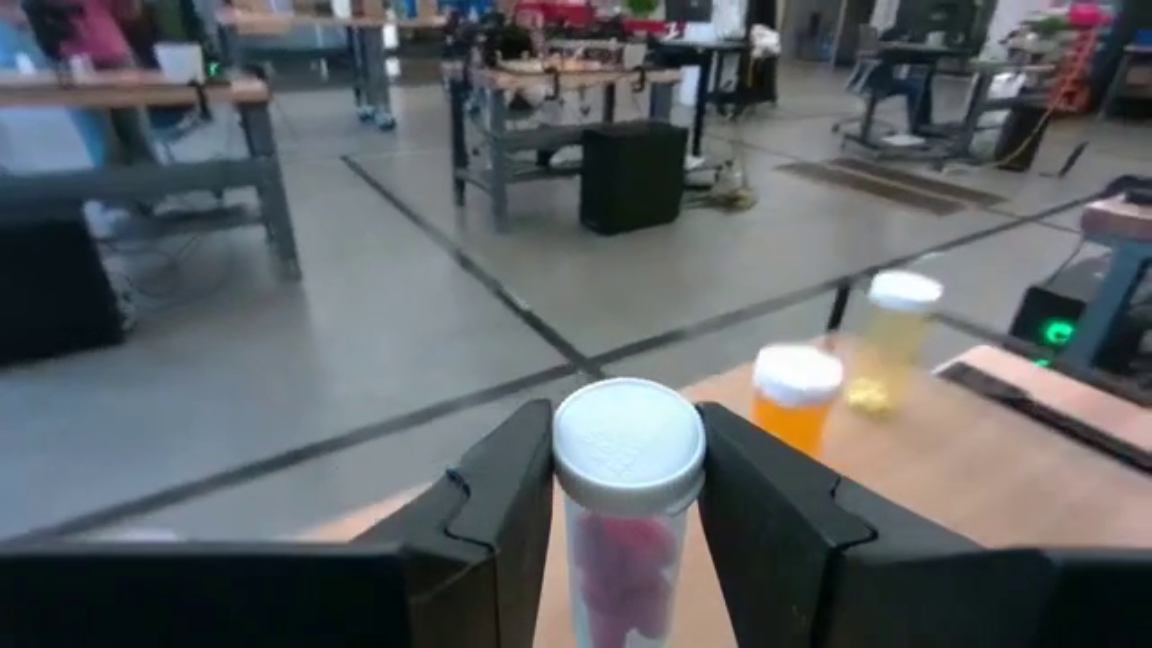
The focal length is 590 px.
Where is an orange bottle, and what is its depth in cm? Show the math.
Position in the image: (794, 396)
Opposite edges: (753, 382), (832, 406)
Span in pixels = sqrt((832 - 753)**2 + (406 - 382)**2) = 83 px
Physical span ~ 2.4 cm
Depth = focal length * physical span / span in pixels = 590 * 2.4 / 83 = 17.1 cm
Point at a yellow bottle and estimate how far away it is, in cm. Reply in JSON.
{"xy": [895, 333], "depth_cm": 24.6}
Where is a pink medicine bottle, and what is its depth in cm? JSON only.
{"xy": [627, 495], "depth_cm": 9.0}
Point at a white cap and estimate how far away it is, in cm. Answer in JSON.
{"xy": [627, 447], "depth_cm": 9.5}
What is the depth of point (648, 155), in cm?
309.7
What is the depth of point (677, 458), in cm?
9.3
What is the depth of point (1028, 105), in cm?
461.4
